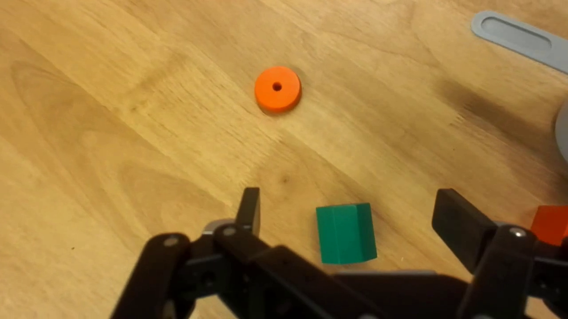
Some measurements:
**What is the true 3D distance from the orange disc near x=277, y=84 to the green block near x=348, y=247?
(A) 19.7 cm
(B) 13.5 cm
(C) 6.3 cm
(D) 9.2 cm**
B

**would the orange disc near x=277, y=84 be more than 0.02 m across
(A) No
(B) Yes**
B

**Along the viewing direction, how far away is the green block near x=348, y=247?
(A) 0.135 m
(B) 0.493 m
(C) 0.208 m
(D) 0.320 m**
C

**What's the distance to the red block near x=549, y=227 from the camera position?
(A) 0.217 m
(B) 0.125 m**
A

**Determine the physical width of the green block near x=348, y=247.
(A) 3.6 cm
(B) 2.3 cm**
A

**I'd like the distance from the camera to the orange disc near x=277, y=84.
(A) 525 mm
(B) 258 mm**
B

